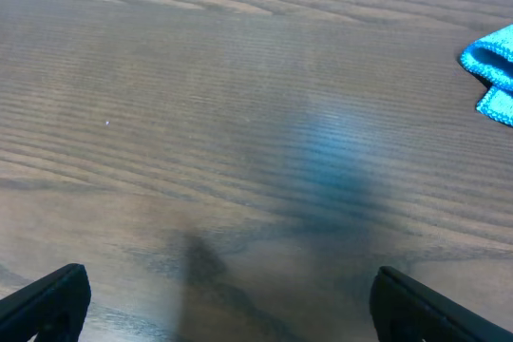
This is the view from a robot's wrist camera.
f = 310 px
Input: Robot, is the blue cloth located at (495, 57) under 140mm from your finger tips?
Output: no
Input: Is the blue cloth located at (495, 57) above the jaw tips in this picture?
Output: yes
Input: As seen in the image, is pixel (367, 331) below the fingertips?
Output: yes
